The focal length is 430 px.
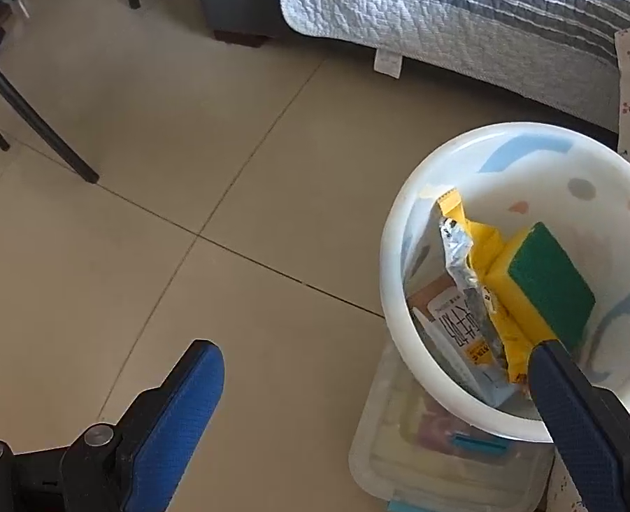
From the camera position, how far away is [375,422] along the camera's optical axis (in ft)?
1.165

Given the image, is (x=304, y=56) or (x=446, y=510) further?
(x=304, y=56)

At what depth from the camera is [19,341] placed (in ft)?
1.882

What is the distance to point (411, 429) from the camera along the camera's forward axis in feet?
1.153

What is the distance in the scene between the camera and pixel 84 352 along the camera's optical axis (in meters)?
0.556

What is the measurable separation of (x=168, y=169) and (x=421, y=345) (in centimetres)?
58.8

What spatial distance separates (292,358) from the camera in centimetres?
52.1

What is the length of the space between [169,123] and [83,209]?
216 millimetres

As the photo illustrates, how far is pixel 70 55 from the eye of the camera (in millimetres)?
893

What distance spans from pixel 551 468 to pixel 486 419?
0.212m

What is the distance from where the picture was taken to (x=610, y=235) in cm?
24.9

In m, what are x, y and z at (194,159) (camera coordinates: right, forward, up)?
(-0.201, 0.674, 0.155)

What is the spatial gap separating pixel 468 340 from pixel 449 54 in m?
0.413

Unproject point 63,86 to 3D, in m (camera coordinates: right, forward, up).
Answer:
(-0.614, 0.836, 0.381)

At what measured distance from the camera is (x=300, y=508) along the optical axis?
0.443 m

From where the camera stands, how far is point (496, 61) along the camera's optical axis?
0.502 metres

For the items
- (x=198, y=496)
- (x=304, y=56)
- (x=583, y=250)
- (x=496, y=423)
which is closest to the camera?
(x=496, y=423)

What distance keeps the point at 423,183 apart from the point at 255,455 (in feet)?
1.302

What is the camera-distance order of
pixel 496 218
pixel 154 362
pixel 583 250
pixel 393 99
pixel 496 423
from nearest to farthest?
pixel 496 423
pixel 583 250
pixel 496 218
pixel 154 362
pixel 393 99

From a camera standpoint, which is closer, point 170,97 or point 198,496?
point 198,496

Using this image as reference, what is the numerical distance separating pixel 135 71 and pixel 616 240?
909mm

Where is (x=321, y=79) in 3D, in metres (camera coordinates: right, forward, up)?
(0.006, 0.712, 0.309)

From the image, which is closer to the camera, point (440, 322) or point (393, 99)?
point (440, 322)
